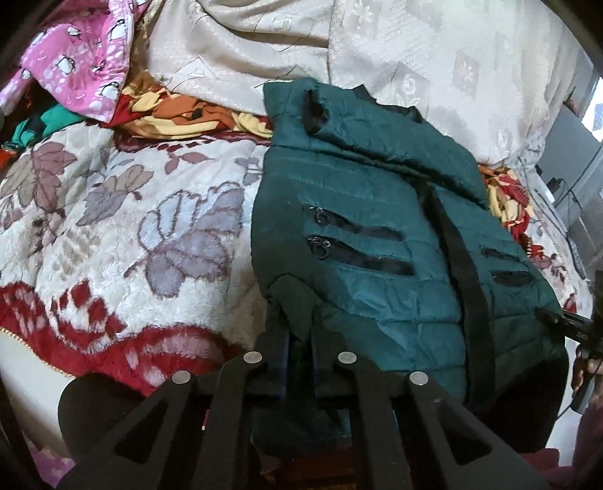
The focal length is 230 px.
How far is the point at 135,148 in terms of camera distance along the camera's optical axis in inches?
12.13

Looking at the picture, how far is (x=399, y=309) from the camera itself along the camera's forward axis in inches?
6.95

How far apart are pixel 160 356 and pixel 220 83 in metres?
0.441

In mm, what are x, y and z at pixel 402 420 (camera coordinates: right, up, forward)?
(34, -57, 58)

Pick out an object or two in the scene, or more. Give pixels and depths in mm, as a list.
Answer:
- jacket (377, 233): 219 mm

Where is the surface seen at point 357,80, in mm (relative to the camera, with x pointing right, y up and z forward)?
(117, 361, 377)

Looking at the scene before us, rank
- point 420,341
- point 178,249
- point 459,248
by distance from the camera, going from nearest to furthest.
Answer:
point 420,341, point 178,249, point 459,248

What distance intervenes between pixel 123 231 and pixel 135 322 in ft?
0.343

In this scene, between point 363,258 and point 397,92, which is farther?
point 397,92

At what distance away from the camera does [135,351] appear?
14.6cm

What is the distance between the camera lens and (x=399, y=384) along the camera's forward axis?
0.065m

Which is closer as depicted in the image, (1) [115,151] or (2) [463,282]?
(2) [463,282]

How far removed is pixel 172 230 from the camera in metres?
0.207

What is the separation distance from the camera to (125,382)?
5.21 inches

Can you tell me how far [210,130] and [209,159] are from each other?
0.332 feet

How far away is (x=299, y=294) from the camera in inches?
4.78

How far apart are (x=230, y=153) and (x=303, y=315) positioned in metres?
0.272

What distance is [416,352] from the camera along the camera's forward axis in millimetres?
161
